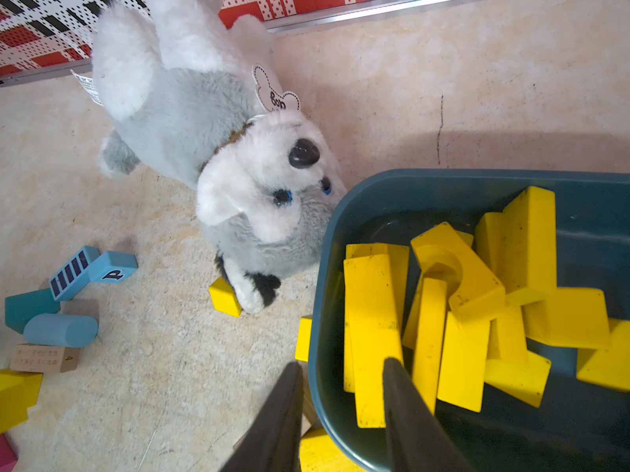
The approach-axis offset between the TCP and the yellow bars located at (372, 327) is 5.8 cm.
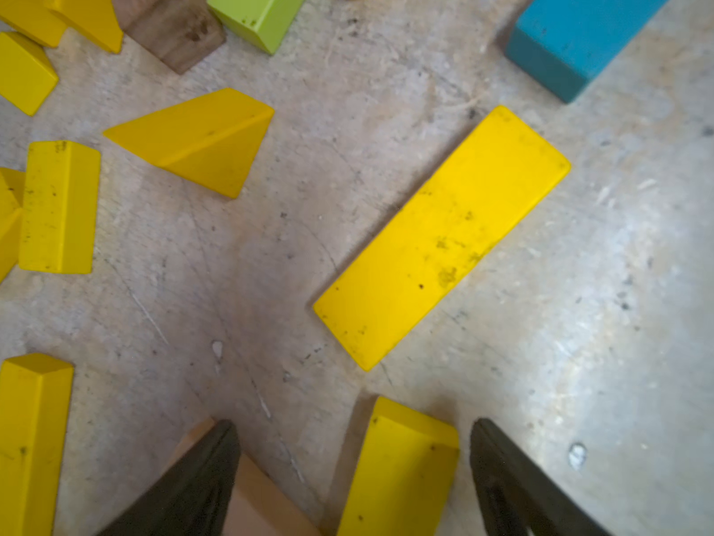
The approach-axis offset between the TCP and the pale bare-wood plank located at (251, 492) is 0.5 cm.
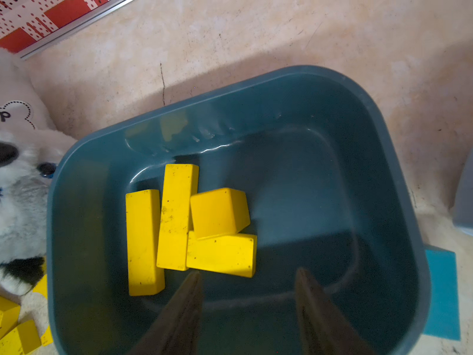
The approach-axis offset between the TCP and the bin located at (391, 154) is 3.8 cm.
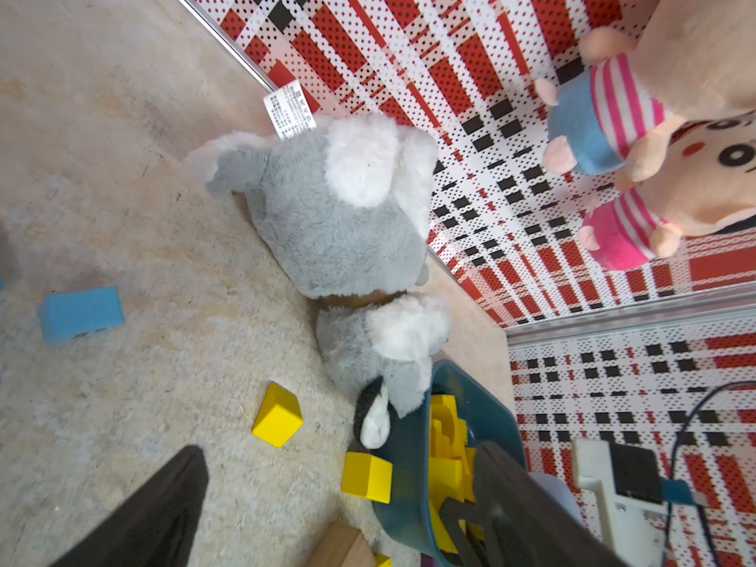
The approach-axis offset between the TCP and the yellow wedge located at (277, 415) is 10.2 cm.
